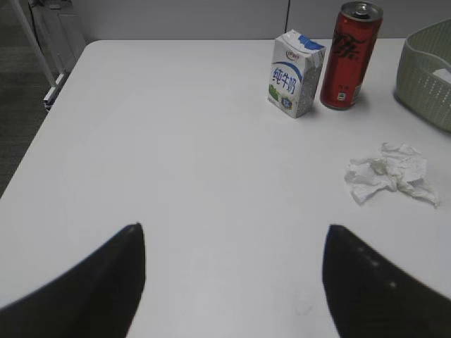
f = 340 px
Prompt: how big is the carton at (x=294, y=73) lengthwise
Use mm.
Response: It's 113 millimeters long.

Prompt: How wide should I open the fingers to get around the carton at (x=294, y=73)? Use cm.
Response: It's about 7.1 centimeters across.

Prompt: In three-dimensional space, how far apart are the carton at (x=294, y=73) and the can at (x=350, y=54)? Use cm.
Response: Somewhere around 7.6 centimeters.

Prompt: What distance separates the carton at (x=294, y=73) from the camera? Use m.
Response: I'd say 0.481 meters.

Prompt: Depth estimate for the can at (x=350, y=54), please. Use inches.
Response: Maybe 18.3 inches.

